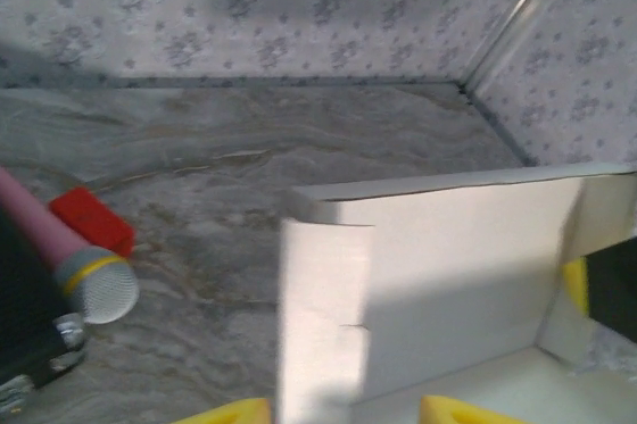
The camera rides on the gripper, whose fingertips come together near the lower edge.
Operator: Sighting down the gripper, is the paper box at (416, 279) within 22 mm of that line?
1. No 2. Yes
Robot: 1. No
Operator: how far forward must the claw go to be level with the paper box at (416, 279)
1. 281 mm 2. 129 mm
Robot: 2. 129 mm
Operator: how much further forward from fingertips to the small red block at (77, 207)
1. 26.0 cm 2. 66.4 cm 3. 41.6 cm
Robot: 1. 26.0 cm
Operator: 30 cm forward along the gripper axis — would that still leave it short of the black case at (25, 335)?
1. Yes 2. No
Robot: 2. No
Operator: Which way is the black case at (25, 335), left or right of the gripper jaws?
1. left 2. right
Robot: 1. left
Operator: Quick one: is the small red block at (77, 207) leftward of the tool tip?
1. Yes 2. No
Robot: 1. Yes
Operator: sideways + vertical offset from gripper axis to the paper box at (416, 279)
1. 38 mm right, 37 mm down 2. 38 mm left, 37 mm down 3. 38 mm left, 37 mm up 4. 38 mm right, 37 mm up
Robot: 1. 38 mm right, 37 mm down
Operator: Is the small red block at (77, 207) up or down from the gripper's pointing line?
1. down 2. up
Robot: 1. down
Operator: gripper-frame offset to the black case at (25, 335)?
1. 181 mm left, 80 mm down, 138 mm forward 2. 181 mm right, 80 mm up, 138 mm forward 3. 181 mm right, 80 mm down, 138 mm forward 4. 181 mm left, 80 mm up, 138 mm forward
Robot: 1. 181 mm left, 80 mm down, 138 mm forward
